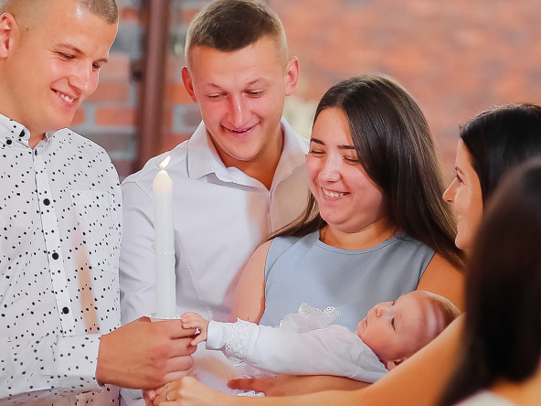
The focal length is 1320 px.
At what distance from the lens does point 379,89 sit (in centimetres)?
213

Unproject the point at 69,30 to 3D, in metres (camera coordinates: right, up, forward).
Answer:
(-0.31, 0.27, 2.06)

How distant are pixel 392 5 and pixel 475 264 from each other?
1044 centimetres

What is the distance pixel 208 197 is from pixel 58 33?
47 centimetres

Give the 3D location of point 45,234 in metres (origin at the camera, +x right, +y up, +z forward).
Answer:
(-0.35, -0.05, 2.12)

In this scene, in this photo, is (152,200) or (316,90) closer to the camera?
(152,200)

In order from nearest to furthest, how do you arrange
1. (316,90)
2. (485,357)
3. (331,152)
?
(485,357) → (331,152) → (316,90)

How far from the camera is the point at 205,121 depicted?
8.00 feet

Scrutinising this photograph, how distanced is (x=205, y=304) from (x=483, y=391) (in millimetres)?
1160

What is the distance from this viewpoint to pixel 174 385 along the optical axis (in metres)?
1.86

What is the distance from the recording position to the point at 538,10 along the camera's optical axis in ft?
38.5

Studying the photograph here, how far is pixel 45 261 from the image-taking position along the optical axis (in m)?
2.11

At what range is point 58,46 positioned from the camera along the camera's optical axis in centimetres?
207

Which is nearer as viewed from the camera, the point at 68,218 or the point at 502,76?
the point at 68,218

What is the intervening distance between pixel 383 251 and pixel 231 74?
0.43m

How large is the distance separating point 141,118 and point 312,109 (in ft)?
20.6

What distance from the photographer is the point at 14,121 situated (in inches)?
84.7

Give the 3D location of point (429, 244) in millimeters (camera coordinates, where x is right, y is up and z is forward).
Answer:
(258, -67, 2121)

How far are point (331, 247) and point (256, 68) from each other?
1.20 feet

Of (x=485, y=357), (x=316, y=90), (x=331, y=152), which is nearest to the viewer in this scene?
(x=485, y=357)

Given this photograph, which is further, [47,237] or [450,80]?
[450,80]

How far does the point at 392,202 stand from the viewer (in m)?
2.13

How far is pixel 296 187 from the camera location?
241cm
